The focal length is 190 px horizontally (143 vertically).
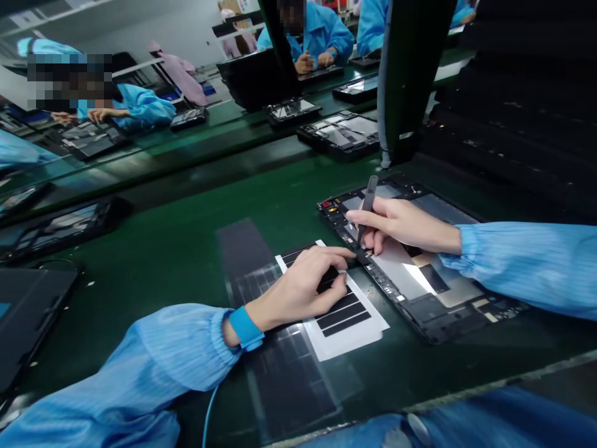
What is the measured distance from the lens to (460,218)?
0.223 m

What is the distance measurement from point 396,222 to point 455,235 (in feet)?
0.167

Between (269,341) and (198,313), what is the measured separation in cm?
8.8

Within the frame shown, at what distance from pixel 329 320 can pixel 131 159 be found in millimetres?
1179

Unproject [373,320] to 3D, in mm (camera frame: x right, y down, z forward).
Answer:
(77, 131, 194)

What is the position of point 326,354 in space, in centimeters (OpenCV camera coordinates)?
(2.7, 16.8, 18.6)

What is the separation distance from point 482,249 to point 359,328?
14.8 centimetres

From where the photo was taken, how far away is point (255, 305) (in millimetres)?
210

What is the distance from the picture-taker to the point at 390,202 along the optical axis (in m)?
0.201

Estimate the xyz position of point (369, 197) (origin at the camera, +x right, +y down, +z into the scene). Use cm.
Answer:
(8.2, -4.1, 21.9)

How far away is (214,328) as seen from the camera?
193 millimetres

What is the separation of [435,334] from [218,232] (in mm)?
336

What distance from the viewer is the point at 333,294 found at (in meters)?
0.194

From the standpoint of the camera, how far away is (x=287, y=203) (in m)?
0.366

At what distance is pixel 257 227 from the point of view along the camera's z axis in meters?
0.337

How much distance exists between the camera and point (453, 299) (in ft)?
0.566

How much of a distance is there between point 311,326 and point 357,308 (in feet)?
0.181

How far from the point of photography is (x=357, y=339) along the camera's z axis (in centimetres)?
18.7
